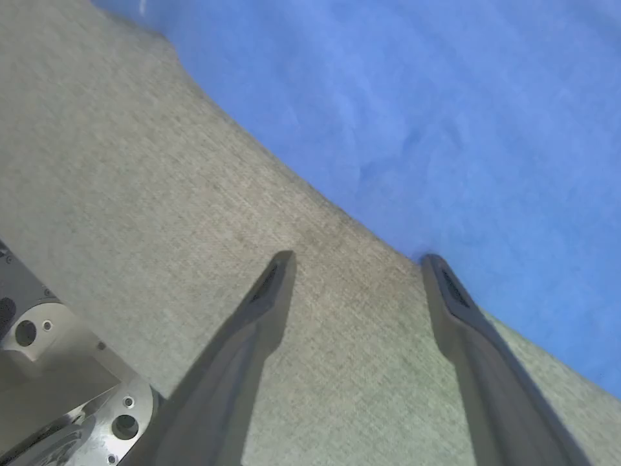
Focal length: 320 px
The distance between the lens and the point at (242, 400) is 7 cm.
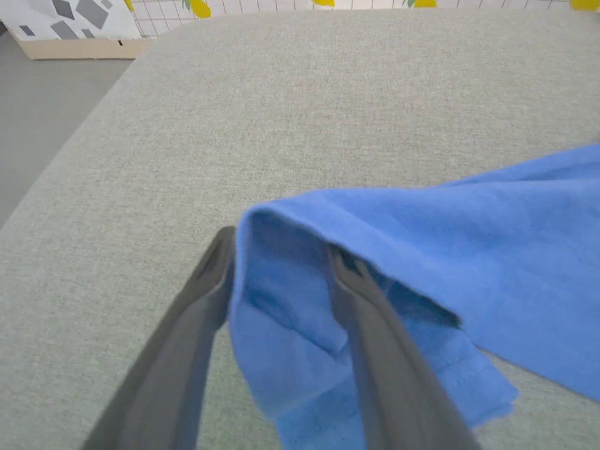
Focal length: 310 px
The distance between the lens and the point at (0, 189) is 71 cm.
